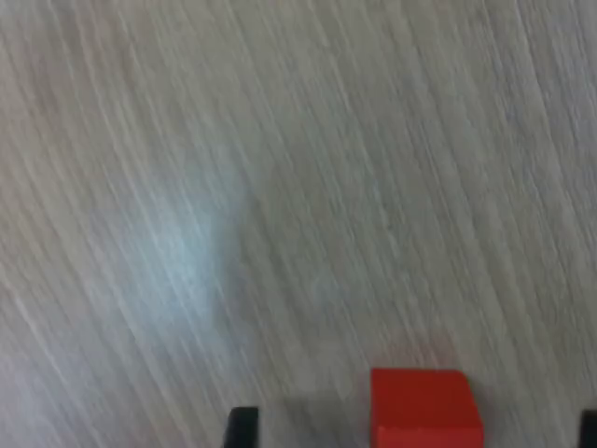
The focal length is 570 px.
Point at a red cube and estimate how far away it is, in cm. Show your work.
Position in the image: (422, 408)
Edge pixels: (371, 408), (476, 408)
Apparent span = 476 - 371 = 105 px
True span ≈ 2.6 cm
Distance from the camera = focal length * true span / apparent span = 570 * 2.6 / 105 = 14.1 cm
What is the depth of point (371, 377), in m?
0.159
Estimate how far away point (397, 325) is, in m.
0.157
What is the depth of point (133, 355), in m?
0.164
